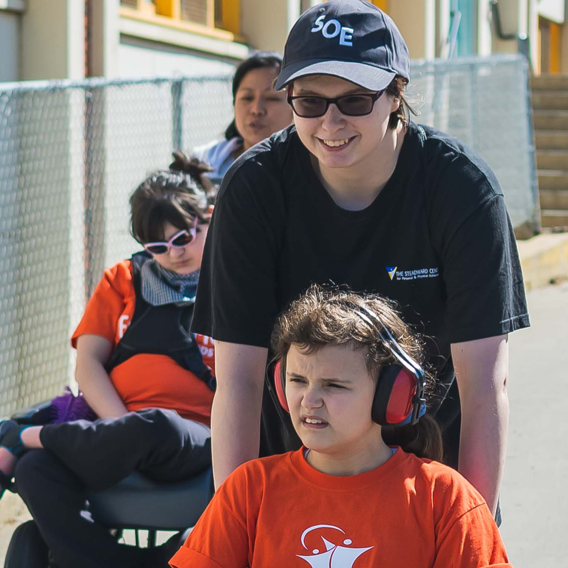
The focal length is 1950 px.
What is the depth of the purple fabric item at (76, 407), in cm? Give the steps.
Edge pixels: (54, 415), (96, 415)
Actual size ≈ 14.8 cm
Size in pixels = 96 − 54 = 42 px
Distance = focal length × actual size / size in pixels = 1950 × 14.8 / 42 = 687.1 cm
